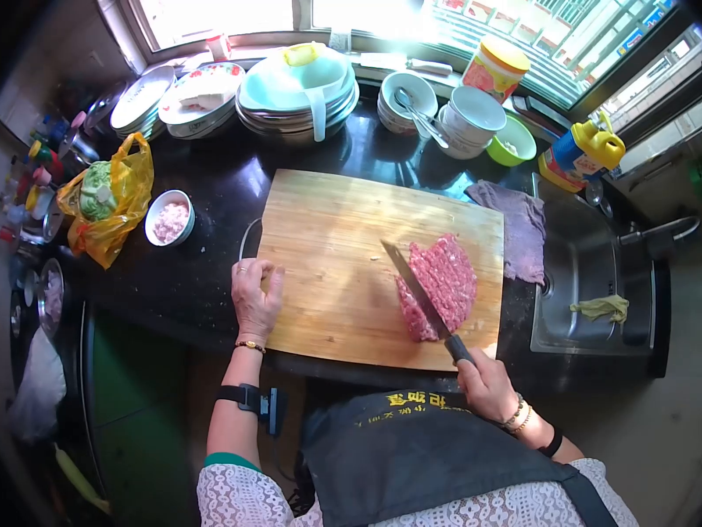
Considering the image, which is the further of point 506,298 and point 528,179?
point 528,179

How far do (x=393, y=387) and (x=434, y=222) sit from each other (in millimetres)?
292

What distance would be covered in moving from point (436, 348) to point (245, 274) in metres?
0.322

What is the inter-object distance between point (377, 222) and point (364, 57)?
36.4cm

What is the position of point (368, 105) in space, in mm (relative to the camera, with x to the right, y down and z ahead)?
(34, -350, 519)

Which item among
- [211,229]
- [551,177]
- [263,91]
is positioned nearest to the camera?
[263,91]

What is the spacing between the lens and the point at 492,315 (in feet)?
1.404

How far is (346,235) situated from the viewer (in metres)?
0.443

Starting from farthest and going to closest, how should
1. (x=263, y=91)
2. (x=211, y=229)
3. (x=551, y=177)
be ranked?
(x=551, y=177)
(x=211, y=229)
(x=263, y=91)

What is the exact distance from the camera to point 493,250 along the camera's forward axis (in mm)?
452

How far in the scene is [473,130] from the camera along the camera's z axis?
397mm

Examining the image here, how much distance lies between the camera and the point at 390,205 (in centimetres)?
45.4

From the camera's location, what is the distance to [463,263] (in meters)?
0.437

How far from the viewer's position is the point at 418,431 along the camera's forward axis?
0.217 metres

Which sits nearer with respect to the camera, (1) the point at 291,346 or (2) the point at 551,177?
(1) the point at 291,346

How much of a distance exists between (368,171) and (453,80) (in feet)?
1.126

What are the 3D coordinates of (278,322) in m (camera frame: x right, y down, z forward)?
(-0.115, 0.092, 0.408)

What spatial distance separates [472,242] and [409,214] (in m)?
0.128

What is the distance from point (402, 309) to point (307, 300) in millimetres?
150

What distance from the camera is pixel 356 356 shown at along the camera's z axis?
40.2 cm

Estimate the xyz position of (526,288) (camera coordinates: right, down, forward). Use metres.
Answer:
(0.358, 0.048, 0.464)

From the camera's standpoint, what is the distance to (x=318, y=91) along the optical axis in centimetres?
34.3
